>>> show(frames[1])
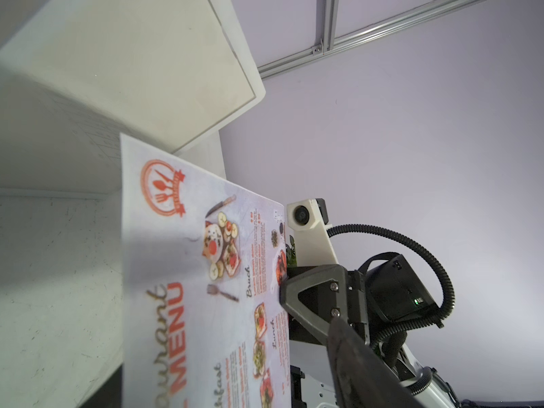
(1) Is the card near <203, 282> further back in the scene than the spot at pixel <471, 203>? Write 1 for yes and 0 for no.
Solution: 0
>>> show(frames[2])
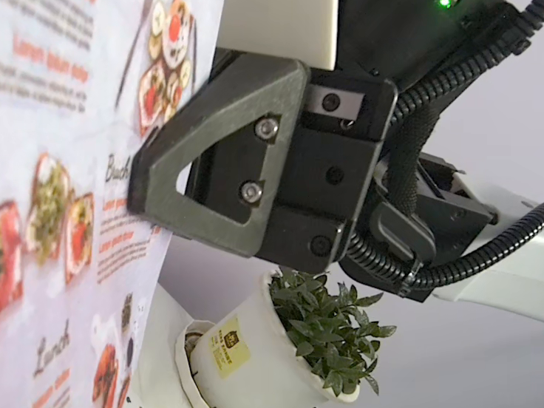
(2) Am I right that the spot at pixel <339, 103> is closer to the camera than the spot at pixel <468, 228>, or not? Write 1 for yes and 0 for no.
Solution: 1
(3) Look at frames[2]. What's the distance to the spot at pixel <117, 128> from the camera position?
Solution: ~0.110 m
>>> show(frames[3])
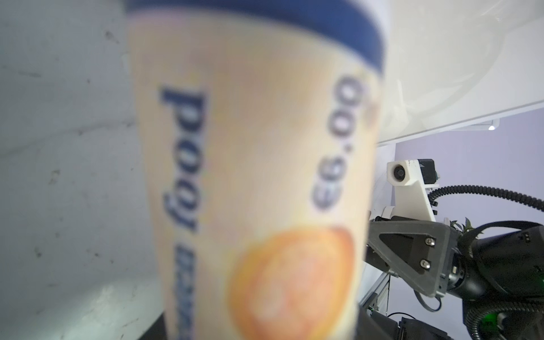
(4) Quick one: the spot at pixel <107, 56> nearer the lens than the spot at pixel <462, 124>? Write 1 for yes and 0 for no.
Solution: 1
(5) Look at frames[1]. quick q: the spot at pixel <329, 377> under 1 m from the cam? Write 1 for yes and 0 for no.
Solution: 1
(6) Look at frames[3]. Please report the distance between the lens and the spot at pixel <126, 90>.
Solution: ~0.098 m
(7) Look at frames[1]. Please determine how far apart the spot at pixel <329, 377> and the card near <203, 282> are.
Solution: ~0.811 m
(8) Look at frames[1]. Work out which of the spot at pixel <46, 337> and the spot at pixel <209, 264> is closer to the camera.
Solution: the spot at pixel <209, 264>
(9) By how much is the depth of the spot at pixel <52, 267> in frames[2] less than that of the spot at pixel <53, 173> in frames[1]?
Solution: 0.101 m
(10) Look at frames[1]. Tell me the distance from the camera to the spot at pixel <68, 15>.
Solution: ~0.092 m
